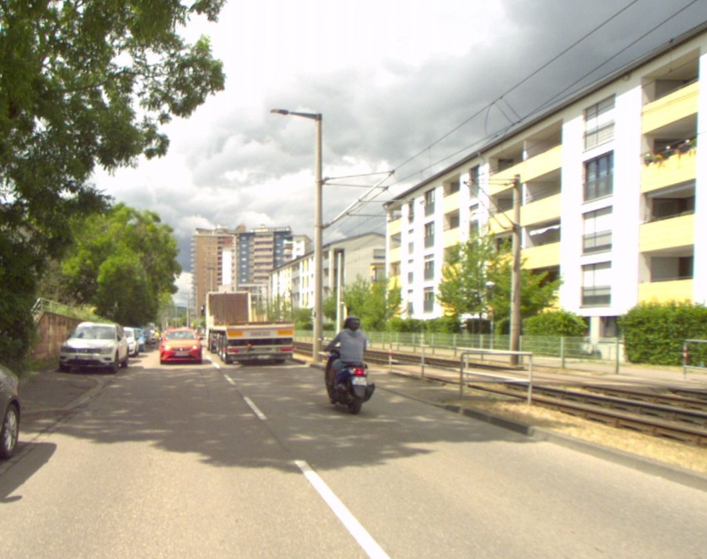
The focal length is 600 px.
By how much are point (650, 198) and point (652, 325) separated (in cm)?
832

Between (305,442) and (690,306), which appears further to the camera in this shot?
(690,306)

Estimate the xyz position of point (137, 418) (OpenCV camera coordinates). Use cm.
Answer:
(-391, 248, 1018)

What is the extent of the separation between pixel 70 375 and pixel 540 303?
26949 millimetres

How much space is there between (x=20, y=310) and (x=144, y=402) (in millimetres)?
3282

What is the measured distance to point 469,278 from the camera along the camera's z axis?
4887cm

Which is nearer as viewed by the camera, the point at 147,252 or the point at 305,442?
the point at 305,442

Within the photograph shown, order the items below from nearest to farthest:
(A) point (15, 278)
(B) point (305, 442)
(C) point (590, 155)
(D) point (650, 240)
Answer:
(B) point (305, 442), (A) point (15, 278), (D) point (650, 240), (C) point (590, 155)

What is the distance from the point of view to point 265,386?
1476cm

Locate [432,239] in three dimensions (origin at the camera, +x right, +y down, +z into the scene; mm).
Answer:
(5579, -3211, 55603)

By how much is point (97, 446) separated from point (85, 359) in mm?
10743

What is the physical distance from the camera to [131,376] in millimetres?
18078

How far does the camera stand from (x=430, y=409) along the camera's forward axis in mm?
11256

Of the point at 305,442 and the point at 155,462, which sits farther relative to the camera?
the point at 305,442

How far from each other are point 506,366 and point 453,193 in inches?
1180

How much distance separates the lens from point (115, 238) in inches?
1509

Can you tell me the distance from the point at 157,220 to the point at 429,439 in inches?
1511

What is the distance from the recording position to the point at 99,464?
6.56m

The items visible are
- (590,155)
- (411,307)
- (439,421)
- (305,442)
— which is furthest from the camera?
(411,307)

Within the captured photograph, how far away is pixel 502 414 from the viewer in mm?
10736

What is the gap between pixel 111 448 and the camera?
24.6 feet

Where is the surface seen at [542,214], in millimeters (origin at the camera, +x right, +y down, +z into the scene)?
(10116, -3629, 40937)

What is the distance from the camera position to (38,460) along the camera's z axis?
21.5 ft
